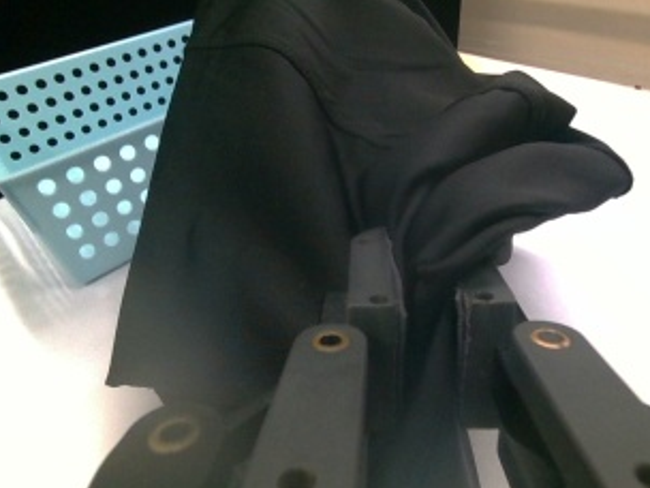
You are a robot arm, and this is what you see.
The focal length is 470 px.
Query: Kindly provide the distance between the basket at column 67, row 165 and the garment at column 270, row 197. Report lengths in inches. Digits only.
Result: 6.0
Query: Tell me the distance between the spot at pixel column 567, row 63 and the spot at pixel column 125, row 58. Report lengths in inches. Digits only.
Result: 55.2
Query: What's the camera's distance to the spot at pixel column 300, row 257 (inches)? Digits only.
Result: 6.4
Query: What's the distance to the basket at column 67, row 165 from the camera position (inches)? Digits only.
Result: 10.3
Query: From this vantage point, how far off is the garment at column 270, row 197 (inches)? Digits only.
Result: 6.7
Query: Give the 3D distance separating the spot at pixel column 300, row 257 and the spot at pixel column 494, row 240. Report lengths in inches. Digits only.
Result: 3.2
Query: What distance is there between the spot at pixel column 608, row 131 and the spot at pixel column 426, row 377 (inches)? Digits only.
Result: 14.0
